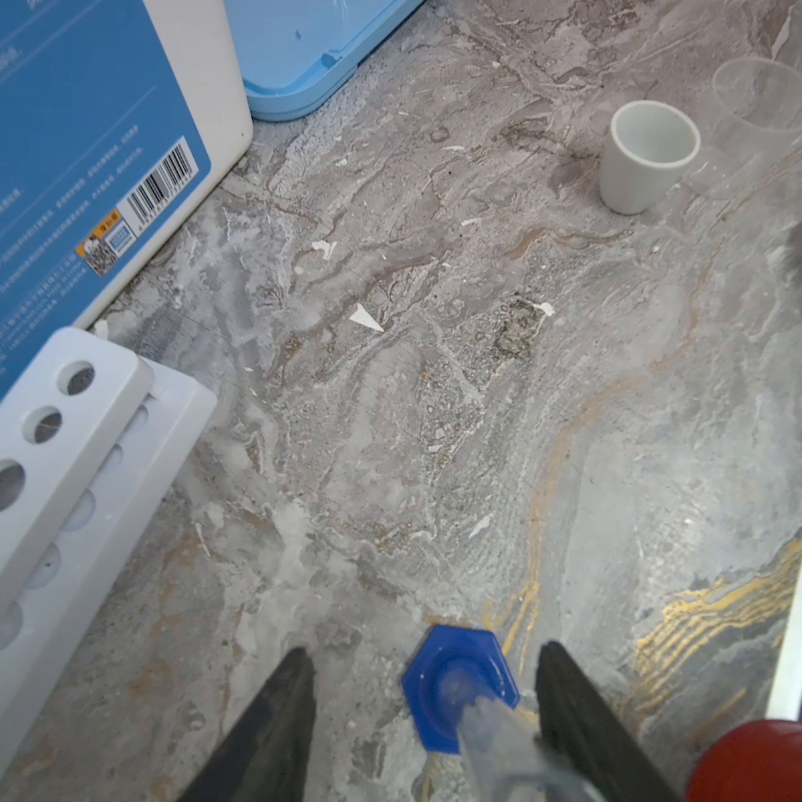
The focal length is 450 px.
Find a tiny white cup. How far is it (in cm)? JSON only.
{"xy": [652, 140], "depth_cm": 24.5}
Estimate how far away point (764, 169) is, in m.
0.27
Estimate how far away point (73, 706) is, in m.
0.17
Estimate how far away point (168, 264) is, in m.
0.24
